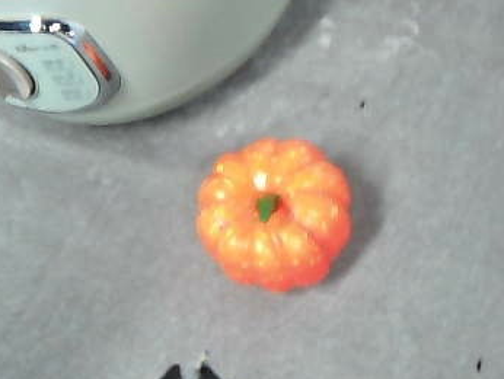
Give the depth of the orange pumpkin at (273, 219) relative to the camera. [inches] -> 12.8 inches.
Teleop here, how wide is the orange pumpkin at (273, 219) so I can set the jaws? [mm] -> 76 millimeters.
